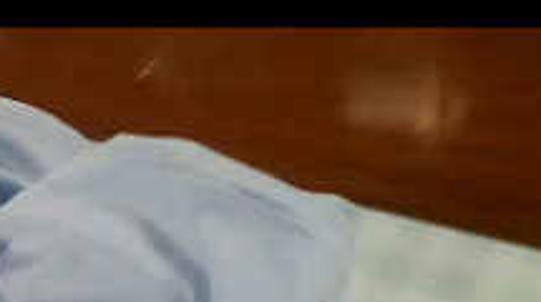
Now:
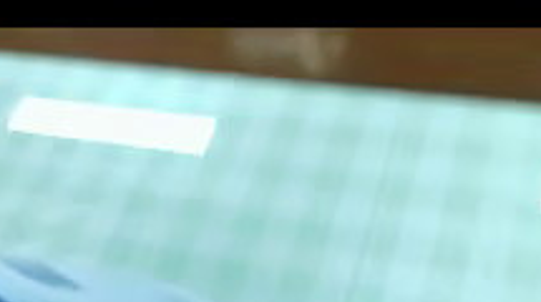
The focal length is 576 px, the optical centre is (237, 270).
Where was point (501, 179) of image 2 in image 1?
out of view
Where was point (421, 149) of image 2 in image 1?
out of view
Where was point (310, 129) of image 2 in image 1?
[428, 277]
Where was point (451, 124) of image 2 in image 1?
out of view
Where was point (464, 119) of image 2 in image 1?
out of view
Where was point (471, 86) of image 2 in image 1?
out of view
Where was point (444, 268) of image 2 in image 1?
out of view
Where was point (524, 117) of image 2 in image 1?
out of view
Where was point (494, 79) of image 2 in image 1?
out of view
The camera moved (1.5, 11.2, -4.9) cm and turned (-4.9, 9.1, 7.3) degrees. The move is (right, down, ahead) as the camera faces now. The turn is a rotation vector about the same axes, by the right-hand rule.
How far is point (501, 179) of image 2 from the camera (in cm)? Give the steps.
Match in image 1: out of view, so can't triangulate
Depth ~ 66.8 cm
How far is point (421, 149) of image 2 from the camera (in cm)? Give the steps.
Match in image 1: out of view, so can't triangulate
Depth ~ 71.0 cm
